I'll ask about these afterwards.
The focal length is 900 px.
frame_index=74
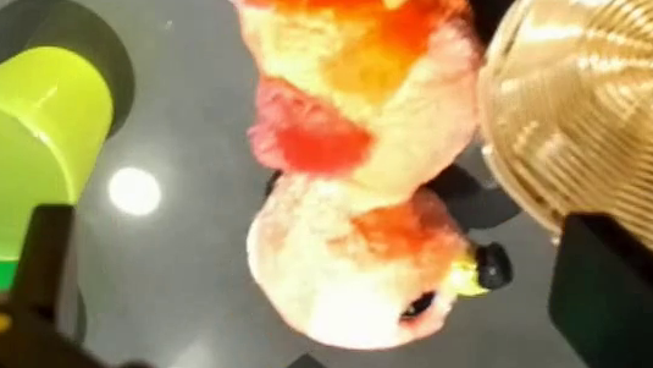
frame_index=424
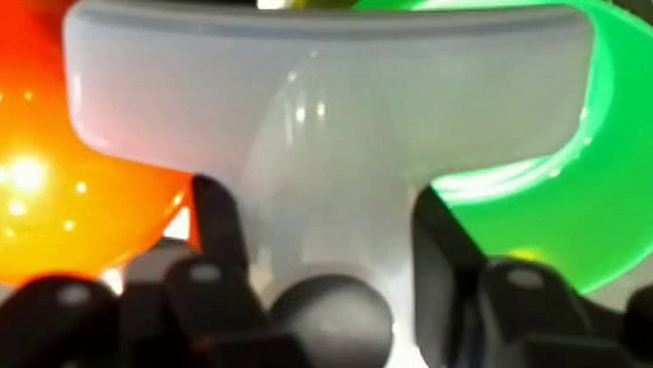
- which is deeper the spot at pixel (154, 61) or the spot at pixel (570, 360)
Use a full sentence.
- Between the spot at pixel (154, 61) and the spot at pixel (570, 360), the object deeper in the scene is the spot at pixel (154, 61).
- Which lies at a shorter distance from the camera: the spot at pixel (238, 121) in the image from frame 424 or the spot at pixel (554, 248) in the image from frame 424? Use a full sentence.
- Of the spot at pixel (238, 121) in the image from frame 424 and the spot at pixel (554, 248) in the image from frame 424, the shallower in depth is the spot at pixel (238, 121) in the image from frame 424.
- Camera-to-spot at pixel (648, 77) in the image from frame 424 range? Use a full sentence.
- The spot at pixel (648, 77) in the image from frame 424 lies at roughly 26.8cm from the camera.
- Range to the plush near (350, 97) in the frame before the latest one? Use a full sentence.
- The depth of the plush near (350, 97) in the frame before the latest one is 32.2cm.
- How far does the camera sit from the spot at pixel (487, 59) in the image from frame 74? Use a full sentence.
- The distance between the lens and the spot at pixel (487, 59) in the image from frame 74 is 31.7cm.
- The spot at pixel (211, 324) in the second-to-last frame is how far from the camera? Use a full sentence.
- The spot at pixel (211, 324) in the second-to-last frame has a depth from the camera of 46.8cm.
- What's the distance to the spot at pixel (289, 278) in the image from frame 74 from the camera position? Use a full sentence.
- The photo places the spot at pixel (289, 278) in the image from frame 74 at a depth of 36.1cm.
